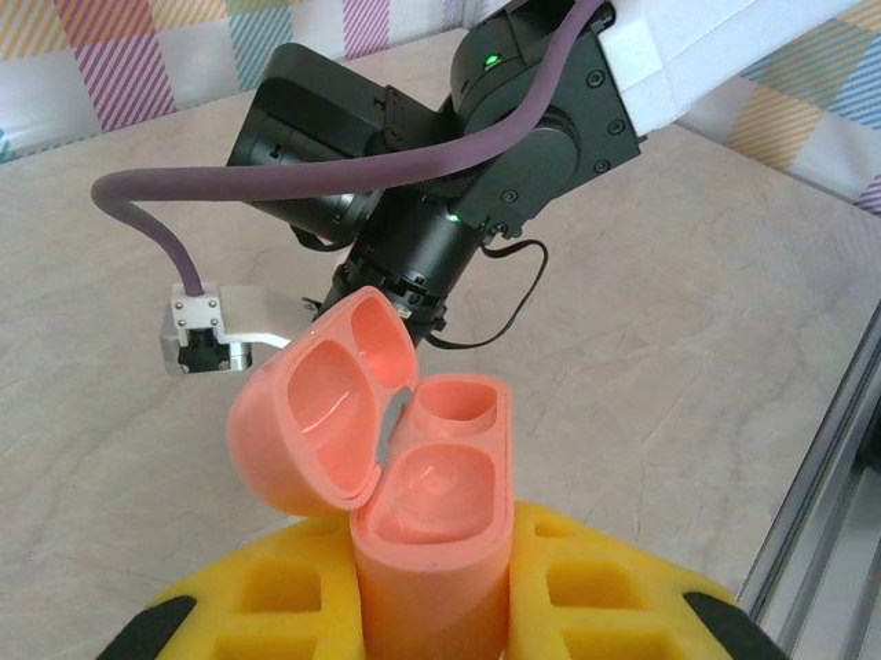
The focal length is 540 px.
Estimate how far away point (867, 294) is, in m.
0.54
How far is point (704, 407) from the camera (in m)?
0.41
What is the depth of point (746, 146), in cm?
72.2
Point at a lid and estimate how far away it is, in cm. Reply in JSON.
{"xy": [322, 475], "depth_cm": 6.4}
